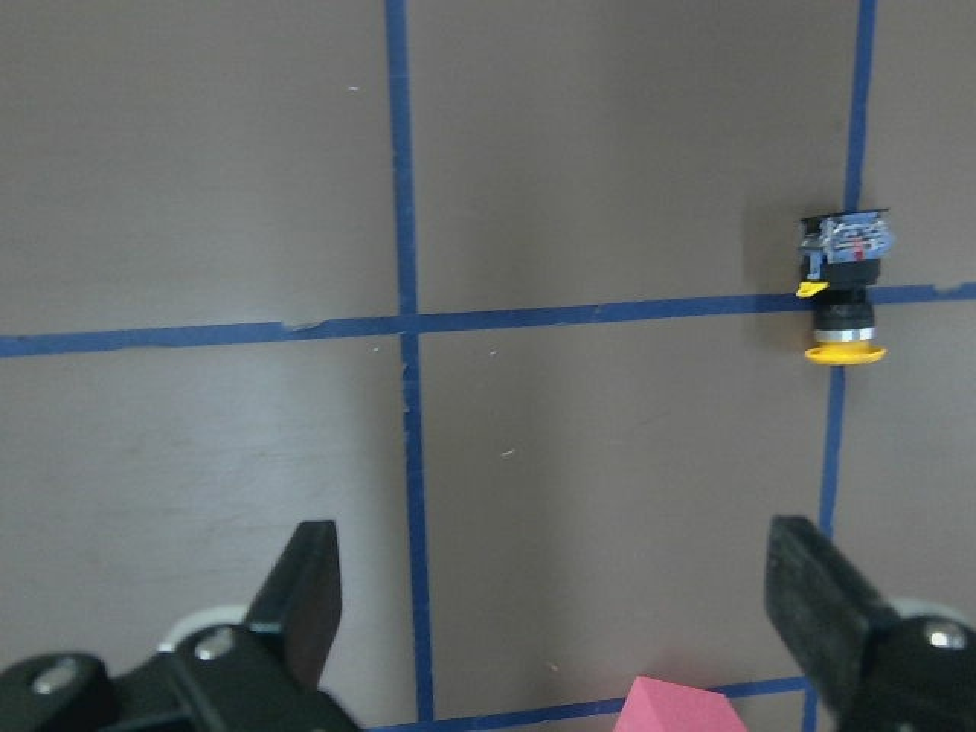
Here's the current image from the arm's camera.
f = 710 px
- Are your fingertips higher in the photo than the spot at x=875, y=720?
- yes
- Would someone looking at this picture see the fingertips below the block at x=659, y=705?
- no
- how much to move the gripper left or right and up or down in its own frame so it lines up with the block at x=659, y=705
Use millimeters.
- 74mm right; 203mm down
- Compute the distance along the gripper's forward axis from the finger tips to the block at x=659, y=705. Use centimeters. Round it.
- approx. 21cm
